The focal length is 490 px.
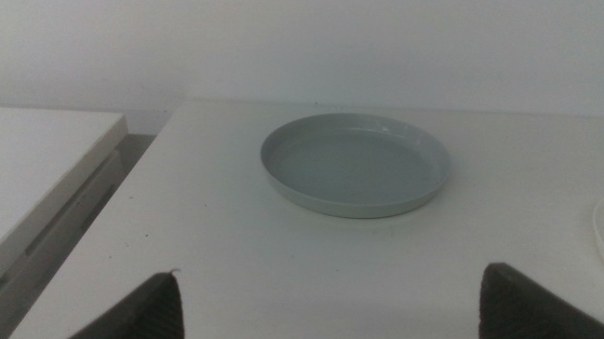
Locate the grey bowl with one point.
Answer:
(356, 163)

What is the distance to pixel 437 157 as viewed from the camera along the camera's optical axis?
1.569ft

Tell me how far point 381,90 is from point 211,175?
0.827ft

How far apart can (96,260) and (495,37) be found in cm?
47.5

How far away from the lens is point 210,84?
619 millimetres

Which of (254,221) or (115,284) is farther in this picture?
(254,221)

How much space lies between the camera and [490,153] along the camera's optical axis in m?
0.511

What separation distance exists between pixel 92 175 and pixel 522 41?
19.82 inches

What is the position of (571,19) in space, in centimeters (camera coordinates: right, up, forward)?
(30.2, 16.8, 54.4)

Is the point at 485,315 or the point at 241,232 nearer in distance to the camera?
the point at 485,315

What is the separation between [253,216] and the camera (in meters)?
0.412

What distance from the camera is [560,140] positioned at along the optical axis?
537 mm

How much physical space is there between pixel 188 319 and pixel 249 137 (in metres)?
0.259

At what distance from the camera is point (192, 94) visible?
2.058ft

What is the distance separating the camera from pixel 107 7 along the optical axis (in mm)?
580

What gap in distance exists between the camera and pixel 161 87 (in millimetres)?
626

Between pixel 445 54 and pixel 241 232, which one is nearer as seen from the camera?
pixel 241 232

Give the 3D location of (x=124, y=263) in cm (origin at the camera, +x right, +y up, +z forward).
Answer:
(-12.8, -6.9, 36.0)
